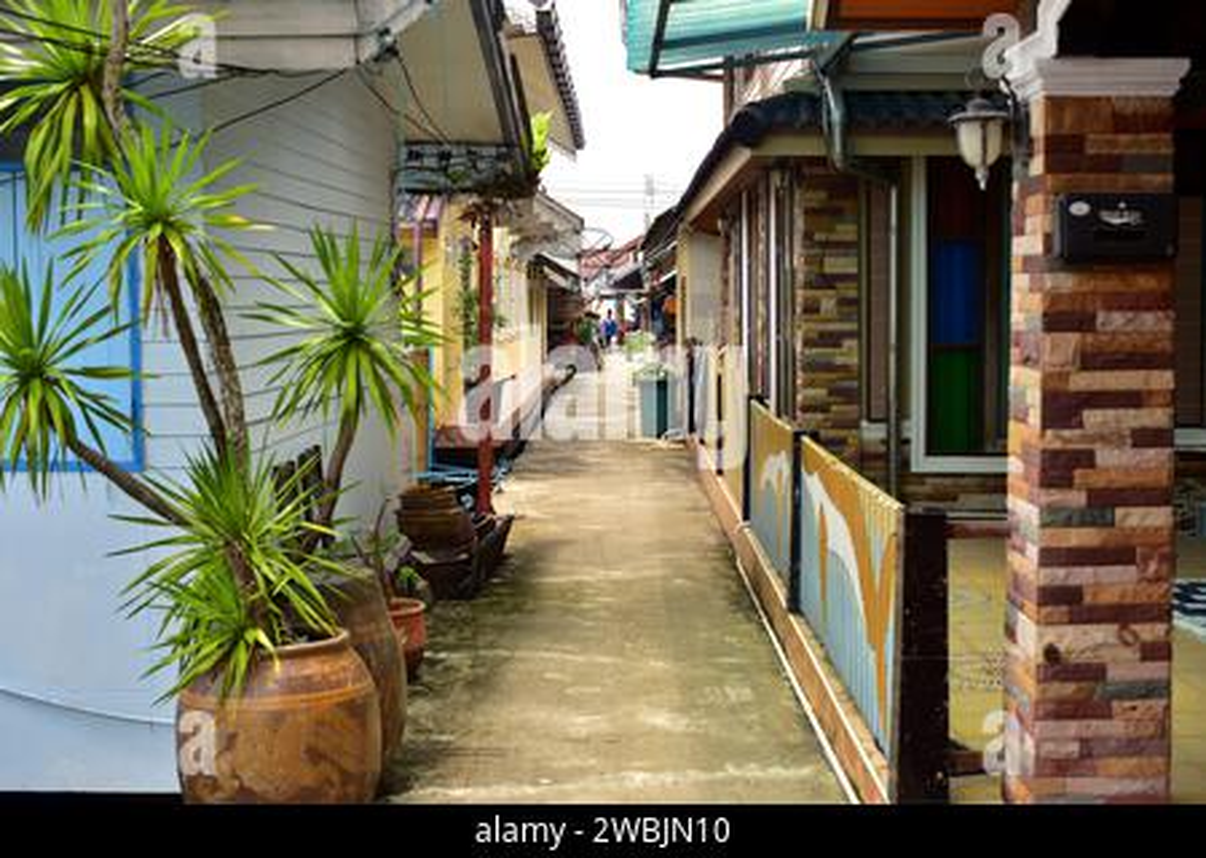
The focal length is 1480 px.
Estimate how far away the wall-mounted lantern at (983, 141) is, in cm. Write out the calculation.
Edges: (980, 94), (981, 189)
True span ≈ 35.4 cm
Span in the image = sqrt((981 - 980)^2 + (189 - 94)^2) = 95 px
Depth = focal length * true span / span in the image = 1480 * 35.4 / 95 = 551.5 cm
